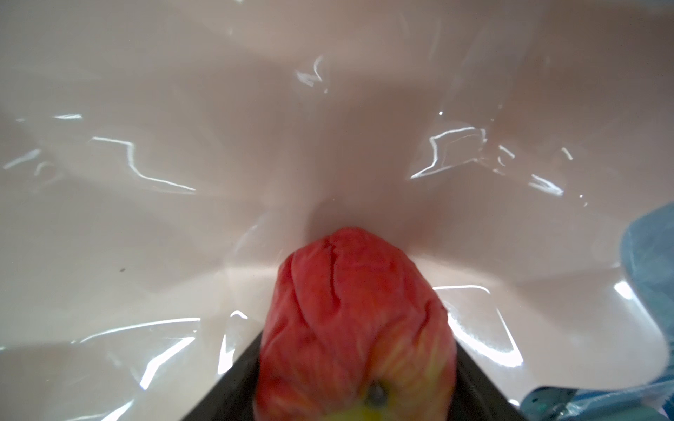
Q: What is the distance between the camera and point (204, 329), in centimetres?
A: 10.8
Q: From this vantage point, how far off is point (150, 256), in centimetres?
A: 8.3
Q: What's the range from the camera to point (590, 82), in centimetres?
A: 5.6
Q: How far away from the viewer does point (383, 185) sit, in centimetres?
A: 8.3
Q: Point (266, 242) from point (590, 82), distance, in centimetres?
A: 10.8
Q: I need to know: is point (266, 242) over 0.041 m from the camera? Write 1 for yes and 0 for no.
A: 1
